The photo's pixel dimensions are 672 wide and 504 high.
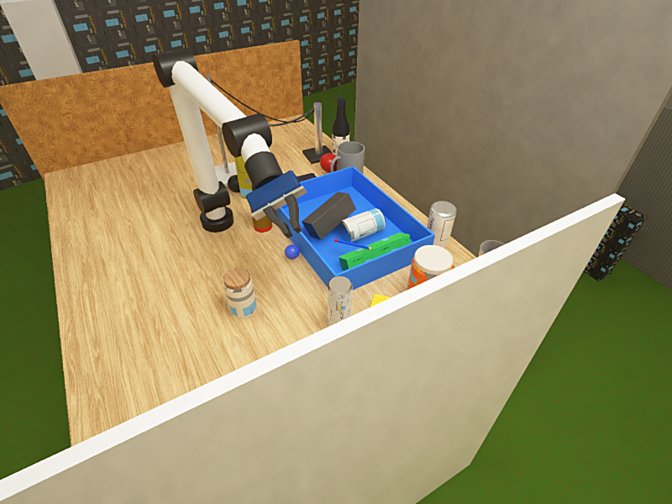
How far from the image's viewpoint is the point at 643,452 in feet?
5.201

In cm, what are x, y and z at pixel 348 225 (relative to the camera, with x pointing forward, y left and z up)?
(109.3, -3.3, 7.1)

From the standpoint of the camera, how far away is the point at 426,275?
0.871 m

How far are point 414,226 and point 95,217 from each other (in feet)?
3.106

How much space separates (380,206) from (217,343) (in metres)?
0.623

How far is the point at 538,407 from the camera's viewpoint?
5.637 feet

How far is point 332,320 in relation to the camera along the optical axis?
888 millimetres

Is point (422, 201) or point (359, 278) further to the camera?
point (422, 201)

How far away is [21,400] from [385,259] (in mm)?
1749

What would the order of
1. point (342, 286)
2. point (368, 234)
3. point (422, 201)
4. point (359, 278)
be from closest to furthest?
point (342, 286) → point (359, 278) → point (368, 234) → point (422, 201)

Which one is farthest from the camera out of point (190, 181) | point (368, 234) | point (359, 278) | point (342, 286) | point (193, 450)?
point (190, 181)

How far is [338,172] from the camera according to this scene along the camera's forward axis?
4.213 ft

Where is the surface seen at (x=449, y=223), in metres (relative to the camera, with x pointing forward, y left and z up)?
(1.060, -0.298, 0.076)

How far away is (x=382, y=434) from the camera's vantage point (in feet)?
2.650

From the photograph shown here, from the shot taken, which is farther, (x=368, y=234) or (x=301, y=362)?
(x=368, y=234)

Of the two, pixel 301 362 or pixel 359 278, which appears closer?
pixel 301 362

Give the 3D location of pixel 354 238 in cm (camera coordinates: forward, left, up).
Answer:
(111.0, -5.2, 3.6)

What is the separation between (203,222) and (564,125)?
3.331 feet

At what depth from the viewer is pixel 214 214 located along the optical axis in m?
1.149

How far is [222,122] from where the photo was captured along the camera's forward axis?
0.835 metres

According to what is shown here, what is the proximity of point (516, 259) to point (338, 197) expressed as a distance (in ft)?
1.969

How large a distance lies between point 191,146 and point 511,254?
2.616ft

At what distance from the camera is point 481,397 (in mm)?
1038
